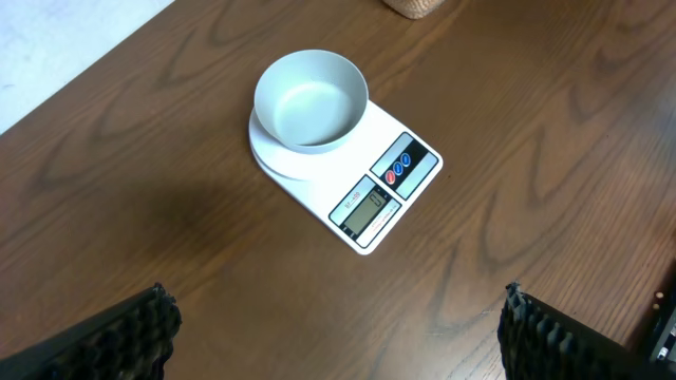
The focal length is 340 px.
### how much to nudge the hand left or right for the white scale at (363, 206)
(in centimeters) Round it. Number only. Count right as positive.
+3

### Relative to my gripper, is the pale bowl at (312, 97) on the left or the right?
left

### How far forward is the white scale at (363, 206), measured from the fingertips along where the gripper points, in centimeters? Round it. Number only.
27

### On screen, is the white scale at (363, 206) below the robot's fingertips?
no

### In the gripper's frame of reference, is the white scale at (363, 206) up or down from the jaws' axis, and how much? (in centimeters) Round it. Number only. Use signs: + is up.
-12

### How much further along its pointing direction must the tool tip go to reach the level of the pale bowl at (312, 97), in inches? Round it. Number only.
14

